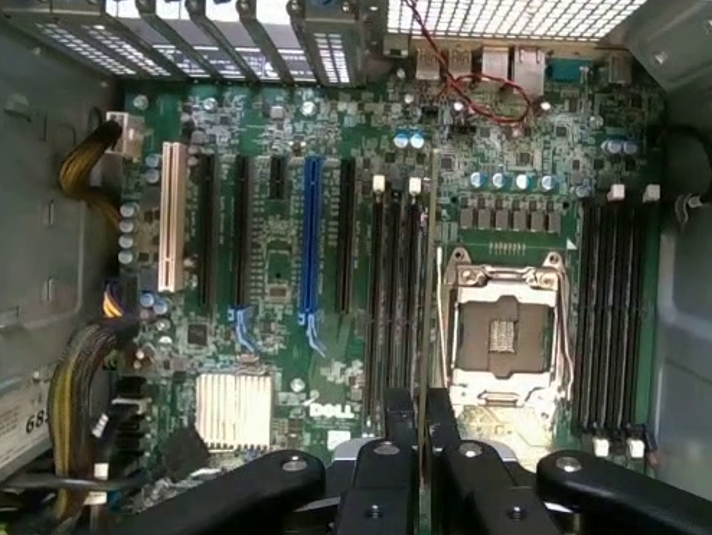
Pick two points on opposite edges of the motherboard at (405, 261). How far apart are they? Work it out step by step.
Actual span: about 31.8 cm
Edge pixels: (120, 265), (655, 258)
Span in the image = sqrt((655 - 120)^2 + (265 - 258)^2) = 535 px
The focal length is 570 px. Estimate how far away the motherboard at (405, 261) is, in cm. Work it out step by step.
Depth = focal length * actual span / span in the image = 570 * 31.8 / 535 = 33.9 cm
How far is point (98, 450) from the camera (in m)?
0.302
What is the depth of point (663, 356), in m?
0.327
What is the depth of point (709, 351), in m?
0.284
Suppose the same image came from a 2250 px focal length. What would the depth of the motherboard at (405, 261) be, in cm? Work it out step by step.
Depth = focal length * actual span / span in the image = 2250 * 31.8 / 535 = 133.7 cm
